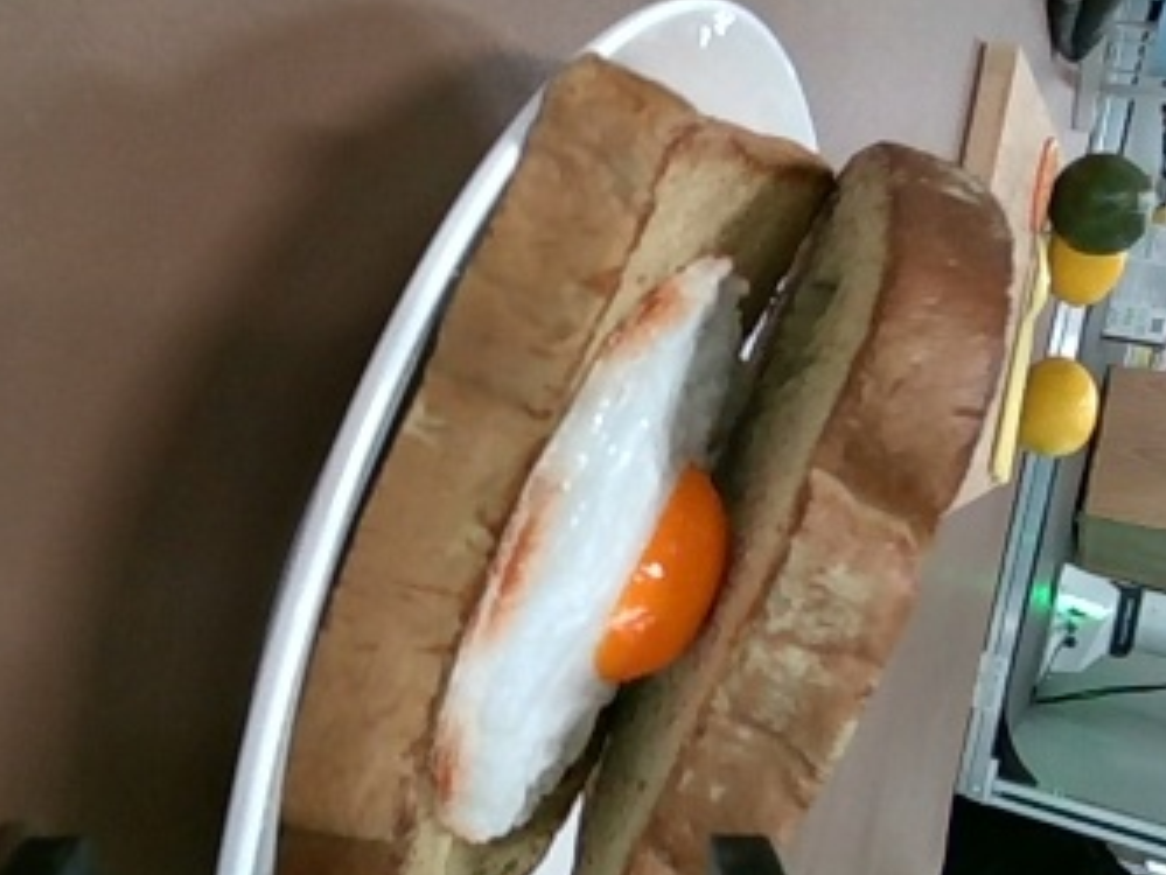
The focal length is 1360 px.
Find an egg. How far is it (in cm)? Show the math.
Position in the image: (618, 537)
Edges: (490, 838), (732, 275)
Apparent span = √((732 - 490)² + (838 - 275)²) = 613 px
True span ≈ 8.9 cm
Depth = focal length · true span / apparent span = 1360 · 8.9 / 613 = 19.7 cm
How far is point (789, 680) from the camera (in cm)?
17.7
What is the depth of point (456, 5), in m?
0.21
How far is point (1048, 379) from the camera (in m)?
1.01
